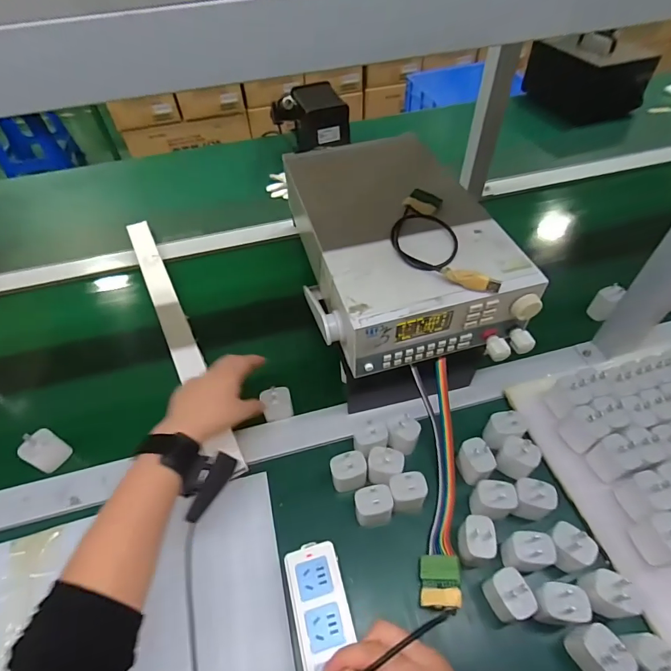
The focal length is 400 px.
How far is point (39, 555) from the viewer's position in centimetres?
45.4

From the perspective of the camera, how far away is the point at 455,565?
41.2 centimetres

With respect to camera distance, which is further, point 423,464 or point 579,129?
point 579,129

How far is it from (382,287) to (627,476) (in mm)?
339

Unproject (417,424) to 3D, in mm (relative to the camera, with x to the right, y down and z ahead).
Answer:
(100, 109, 494)

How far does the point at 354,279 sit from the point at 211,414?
8.48 inches

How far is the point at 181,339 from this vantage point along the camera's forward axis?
0.63 m

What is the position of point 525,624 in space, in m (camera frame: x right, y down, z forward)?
(0.194, 0.295, 0.411)

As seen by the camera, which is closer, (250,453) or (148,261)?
(250,453)

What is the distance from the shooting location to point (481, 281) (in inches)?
15.83

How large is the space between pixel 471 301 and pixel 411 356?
90 mm

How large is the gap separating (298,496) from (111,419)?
0.93m

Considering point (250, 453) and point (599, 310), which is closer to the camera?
point (250, 453)

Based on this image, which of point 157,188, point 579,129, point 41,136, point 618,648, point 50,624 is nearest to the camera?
point 50,624

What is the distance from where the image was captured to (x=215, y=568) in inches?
17.39

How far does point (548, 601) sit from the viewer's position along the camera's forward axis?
37.6cm

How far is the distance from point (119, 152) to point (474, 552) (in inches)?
92.32

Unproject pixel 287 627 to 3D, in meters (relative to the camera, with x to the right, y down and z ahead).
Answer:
(-0.049, 0.296, 0.407)

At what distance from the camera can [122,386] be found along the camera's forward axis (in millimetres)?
1209

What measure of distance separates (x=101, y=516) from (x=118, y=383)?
97.9 cm

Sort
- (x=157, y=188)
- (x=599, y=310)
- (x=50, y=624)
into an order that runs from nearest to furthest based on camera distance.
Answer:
(x=50, y=624), (x=599, y=310), (x=157, y=188)

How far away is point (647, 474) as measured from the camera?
1.411 feet

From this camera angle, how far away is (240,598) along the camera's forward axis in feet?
1.40
